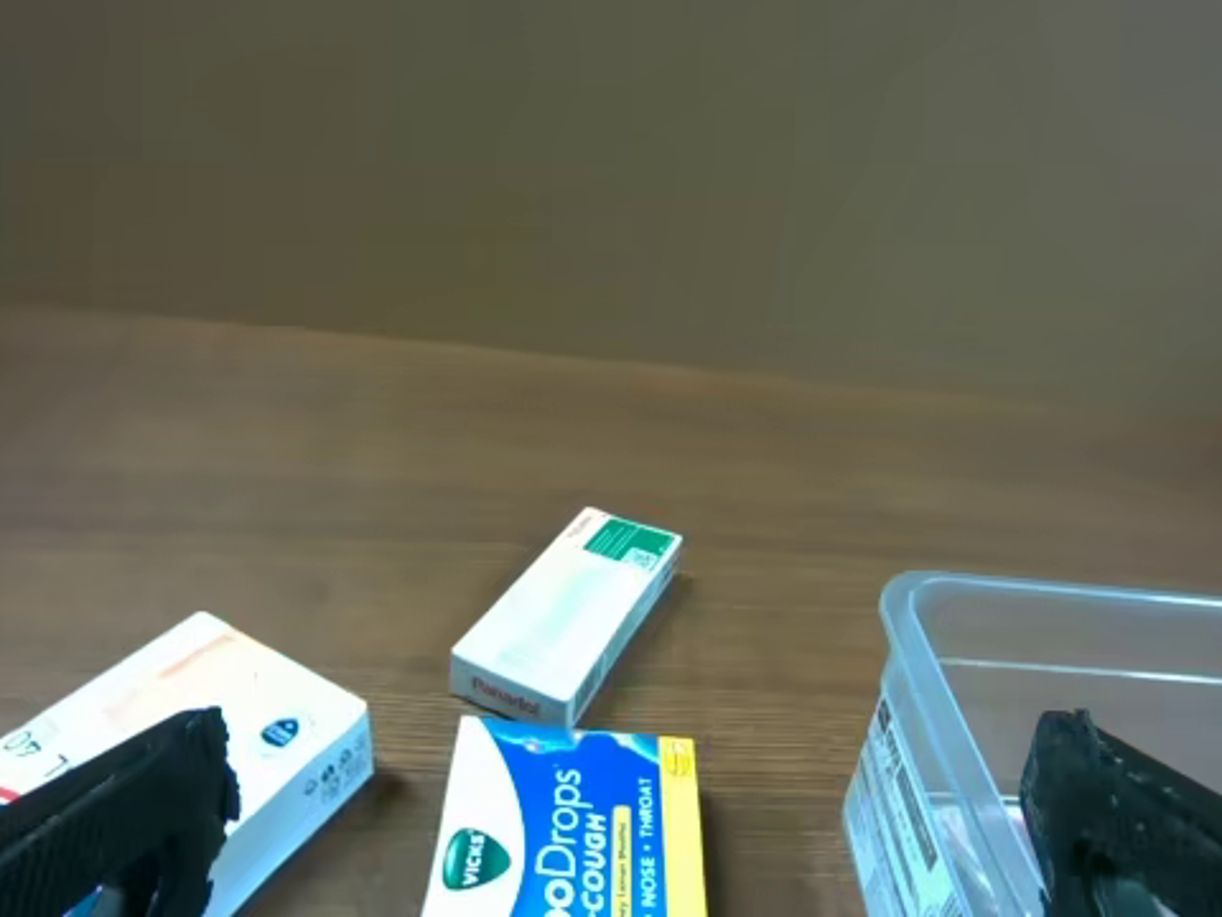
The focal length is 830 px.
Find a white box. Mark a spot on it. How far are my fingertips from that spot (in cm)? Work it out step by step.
Where the fingertips would meet: pixel (625, 752), depth ~ 9.5 cm
White box: pixel (533, 661), depth ~ 30.5 cm
Ahead = object depth - fingertip depth = 30.5 - 9.5 = 21.0 cm
Right of the fingertips ~ -3.6 cm
Down from the fingertips ~ 4.0 cm
Total distance = sqrt(ahead**2 + right**2 + down**2) = sqrt(21.0**2 + (-3.6)**2 + 4.0**2) = 21.7 cm
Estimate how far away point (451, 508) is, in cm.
42.7
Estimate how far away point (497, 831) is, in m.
0.235
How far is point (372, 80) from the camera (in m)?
0.513
